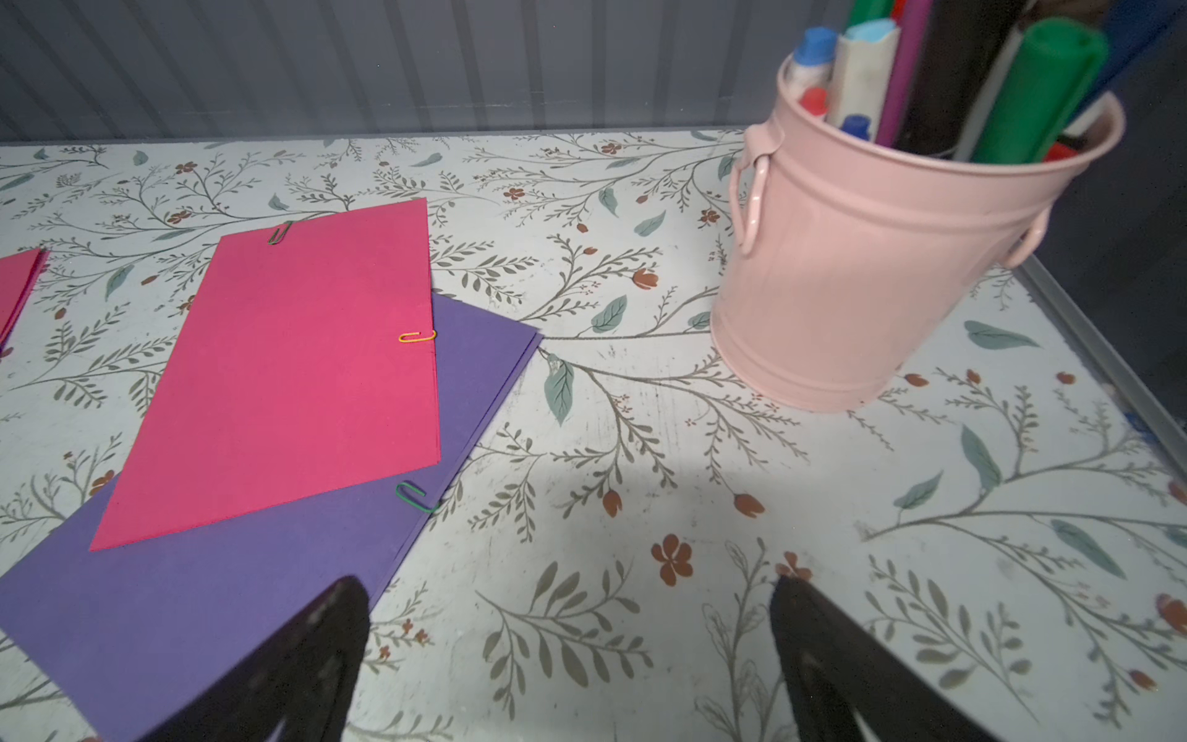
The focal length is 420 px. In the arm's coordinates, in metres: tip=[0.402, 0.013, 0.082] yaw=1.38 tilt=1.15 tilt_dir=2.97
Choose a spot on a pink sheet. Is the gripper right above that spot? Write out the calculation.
Pink sheet: pixel (290, 384)
Going straight down, the gripper lands at: (583, 647)
Offset right in the image ≈ -0.154 m
Offset up in the image ≈ 0.107 m
Image right, in the arm's axes = (cos(yaw), sin(yaw)) = (cos(1.38), sin(1.38)) = (0.190, 0.982)
Image up, in the arm's axes = (-sin(yaw), cos(yaw)) = (-0.982, 0.190)
Move = offset right × image right + offset up × image up = -0.154 × (0.190, 0.982) + 0.107 × (-0.982, 0.190) = (-0.134, -0.131) m
New position = tip + move = (0.402, 0.013) + (-0.134, -0.131) = (0.268, -0.118) m
Distance to move = √((-0.134)² + (-0.131)²) = 0.187 m
Lined up (within 0.02 m)? 0.187 ≥ 0.02, so no
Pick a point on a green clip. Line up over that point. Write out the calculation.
Green clip: pixel (413, 498)
Going straight down, the gripper lands at: (583, 647)
Offset right in the image ≈ -0.074 m
Offset up in the image ≈ 0.051 m
Image right, in the arm's axes = (cos(yaw), sin(yaw)) = (cos(1.38), sin(1.38)) = (0.190, 0.982)
Image up, in the arm's axes = (-sin(yaw), cos(yaw)) = (-0.982, 0.190)
Move = offset right × image right + offset up × image up = -0.074 × (0.190, 0.982) + 0.051 × (-0.982, 0.190) = (-0.064, -0.063) m
New position = tip + move = (0.402, 0.013) + (-0.064, -0.063) = (0.338, -0.050) m
Distance to move = √((-0.064)² + (-0.063)²) = 0.090 m
Lined up before the move (within 0.02 m)? 0.090 ≥ 0.02, so no
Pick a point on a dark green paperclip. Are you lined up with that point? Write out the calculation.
Dark green paperclip: pixel (279, 232)
Going straight down, the gripper lands at: (583, 647)
Offset right in the image ≈ -0.214 m
Offset up in the image ≈ 0.230 m
Image right, in the arm's axes = (cos(yaw), sin(yaw)) = (cos(1.38), sin(1.38)) = (0.190, 0.982)
Image up, in the arm's axes = (-sin(yaw), cos(yaw)) = (-0.982, 0.190)
Move = offset right × image right + offset up × image up = -0.214 × (0.190, 0.982) + 0.230 × (-0.982, 0.190) = (-0.267, -0.166) m
New position = tip + move = (0.402, 0.013) + (-0.267, -0.166) = (0.135, -0.153) m
Distance to move = √((-0.267)² + (-0.166)²) = 0.314 m
Lined up (within 0.02 m)? 0.314 ≥ 0.02, so no
